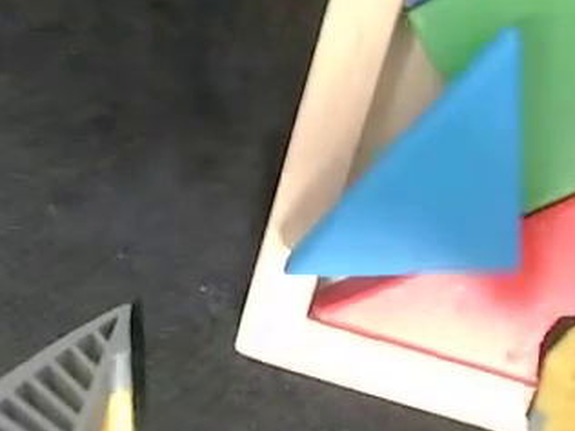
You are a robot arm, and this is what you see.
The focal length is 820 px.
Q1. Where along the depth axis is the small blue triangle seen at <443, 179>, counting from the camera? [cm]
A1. 13.5

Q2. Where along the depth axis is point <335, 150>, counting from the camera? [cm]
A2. 14.6

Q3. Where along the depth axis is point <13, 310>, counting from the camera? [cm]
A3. 16.8

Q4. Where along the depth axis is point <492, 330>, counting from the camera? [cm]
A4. 15.1

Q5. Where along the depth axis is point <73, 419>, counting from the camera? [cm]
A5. 10.1

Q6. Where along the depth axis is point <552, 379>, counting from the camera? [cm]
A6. 11.5

